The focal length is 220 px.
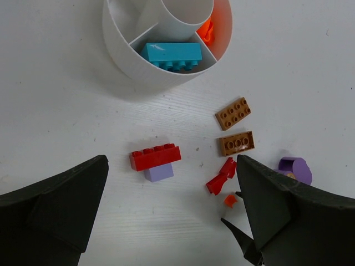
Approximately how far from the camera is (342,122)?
0.505 meters

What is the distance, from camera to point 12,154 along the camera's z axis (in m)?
0.248

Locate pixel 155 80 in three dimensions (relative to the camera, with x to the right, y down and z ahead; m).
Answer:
(-0.028, -0.066, 0.257)

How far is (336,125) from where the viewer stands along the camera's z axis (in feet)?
1.623

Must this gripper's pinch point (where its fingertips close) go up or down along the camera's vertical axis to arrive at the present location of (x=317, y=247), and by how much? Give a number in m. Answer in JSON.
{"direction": "down", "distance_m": 0.018}

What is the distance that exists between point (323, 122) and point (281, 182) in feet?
1.559

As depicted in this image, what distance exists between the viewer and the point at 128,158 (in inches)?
11.89

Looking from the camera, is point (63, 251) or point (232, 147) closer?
point (63, 251)

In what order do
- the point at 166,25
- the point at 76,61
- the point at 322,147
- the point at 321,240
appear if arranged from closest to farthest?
the point at 321,240, the point at 166,25, the point at 76,61, the point at 322,147

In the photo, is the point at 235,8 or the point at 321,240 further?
the point at 235,8

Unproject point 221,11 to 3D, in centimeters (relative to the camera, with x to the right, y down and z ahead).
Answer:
(5.3, -15.7, 27.1)

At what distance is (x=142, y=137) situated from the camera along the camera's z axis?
1.020 feet

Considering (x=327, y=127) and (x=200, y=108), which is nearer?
(x=200, y=108)

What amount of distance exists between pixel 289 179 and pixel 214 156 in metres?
0.264

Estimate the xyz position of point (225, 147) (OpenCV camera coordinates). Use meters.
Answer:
(0.077, 0.019, 0.360)

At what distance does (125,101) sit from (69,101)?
0.070m

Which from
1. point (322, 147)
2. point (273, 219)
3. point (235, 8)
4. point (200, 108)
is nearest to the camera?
point (273, 219)

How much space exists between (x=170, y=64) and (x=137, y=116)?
3.97 inches

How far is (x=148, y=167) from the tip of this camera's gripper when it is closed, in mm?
139

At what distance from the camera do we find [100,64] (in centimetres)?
29.0

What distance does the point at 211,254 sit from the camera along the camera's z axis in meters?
0.352

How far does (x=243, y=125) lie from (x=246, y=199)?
272 millimetres

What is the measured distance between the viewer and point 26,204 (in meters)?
0.073

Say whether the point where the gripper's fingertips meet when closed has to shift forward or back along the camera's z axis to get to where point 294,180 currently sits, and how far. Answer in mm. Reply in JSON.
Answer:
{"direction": "back", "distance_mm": 54}

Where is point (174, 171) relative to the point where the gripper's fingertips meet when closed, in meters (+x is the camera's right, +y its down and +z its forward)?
(-0.001, 0.037, 0.180)

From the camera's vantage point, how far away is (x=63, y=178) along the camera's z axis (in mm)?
100

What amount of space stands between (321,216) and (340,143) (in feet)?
1.802
